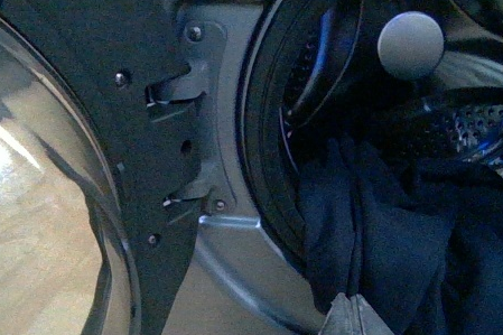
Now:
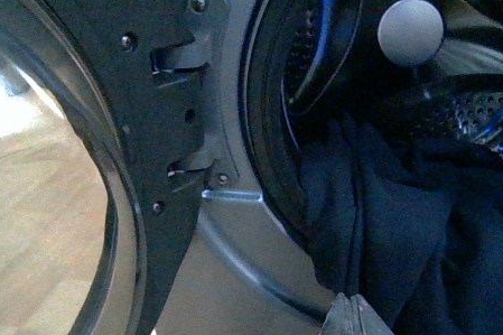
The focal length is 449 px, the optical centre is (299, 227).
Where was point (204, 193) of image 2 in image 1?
[201, 218]
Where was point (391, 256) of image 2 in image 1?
[390, 283]
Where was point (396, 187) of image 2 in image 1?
[395, 211]
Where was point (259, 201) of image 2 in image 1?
[257, 227]
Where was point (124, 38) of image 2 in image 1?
[118, 75]
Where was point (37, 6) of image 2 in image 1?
[27, 54]
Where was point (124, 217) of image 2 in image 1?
[118, 263]
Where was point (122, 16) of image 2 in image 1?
[116, 53]
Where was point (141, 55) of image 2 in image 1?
[136, 91]
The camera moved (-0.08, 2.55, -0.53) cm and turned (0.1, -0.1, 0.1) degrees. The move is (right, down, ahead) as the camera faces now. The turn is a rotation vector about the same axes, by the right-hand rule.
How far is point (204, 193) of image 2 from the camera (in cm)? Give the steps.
Match in image 1: (201, 218)
Lens distortion: small
Corrected for the turn = (201, 218) rotated by (-0.1, 0.1, -0.1) degrees = (202, 219)
Shift in y = 219 - 193 = 26 px
Pixels from centre = 219 - 227 = -8 px
Depth = (focal length * move down - pixels from centre * move ahead) / shift = (449 * 2.55 - (-8) * (-0.53)) / 26 = (1144.95 - 4.24) / 26 = 1140.71 / 26 = 43.9 cm
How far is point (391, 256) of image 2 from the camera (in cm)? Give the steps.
Match in image 1: (390, 283)
Lens distortion: small
Corrected for the turn = (390, 283) rotated by (-0.1, 0.1, -0.1) degrees = (391, 284)
Shift in y = 284 - 256 = 28 px
Pixels from centre = 284 - 227 = 57 px
Depth = (focal length * move down - pixels from centre * move ahead) / shift = (449 * 2.55 - 57 * (-0.53)) / 28 = (1144.95 - (-30.21)) / 28 = 1175.16 / 28 = 42.0 cm
